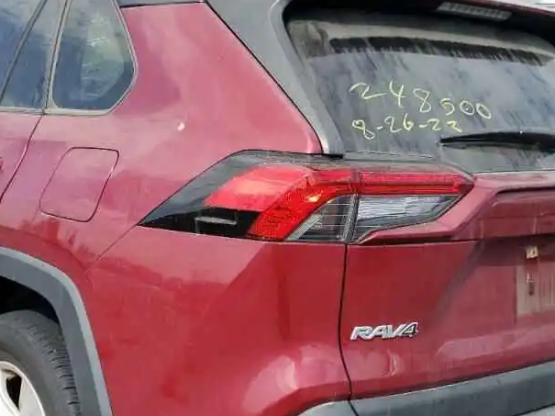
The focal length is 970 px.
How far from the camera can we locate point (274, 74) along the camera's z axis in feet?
7.43

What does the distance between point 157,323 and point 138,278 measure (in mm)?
120

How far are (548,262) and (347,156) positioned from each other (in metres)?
0.66

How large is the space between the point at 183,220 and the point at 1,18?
1.44 metres

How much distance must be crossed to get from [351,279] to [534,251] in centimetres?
59

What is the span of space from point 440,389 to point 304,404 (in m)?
0.37

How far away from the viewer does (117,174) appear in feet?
7.79

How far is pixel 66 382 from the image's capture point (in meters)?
2.47

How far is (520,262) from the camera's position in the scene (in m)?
2.42

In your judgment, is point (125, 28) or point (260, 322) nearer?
point (260, 322)

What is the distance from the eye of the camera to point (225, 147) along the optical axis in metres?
2.22

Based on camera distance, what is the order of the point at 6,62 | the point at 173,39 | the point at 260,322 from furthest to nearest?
the point at 6,62
the point at 173,39
the point at 260,322

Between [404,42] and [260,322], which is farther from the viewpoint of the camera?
[404,42]

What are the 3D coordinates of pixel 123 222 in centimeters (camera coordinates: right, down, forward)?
(-37, 4, 231)

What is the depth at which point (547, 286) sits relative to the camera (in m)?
2.50

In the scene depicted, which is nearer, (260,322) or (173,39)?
(260,322)

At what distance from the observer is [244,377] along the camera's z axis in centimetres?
210

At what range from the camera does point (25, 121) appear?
111 inches

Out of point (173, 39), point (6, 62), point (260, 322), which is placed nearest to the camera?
point (260, 322)

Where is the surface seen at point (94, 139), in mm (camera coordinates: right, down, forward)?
(-480, -179, 2518)

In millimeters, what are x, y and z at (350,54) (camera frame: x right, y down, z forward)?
(178, -373, 2429)

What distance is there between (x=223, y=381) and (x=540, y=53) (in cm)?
152

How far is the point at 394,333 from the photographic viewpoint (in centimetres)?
218
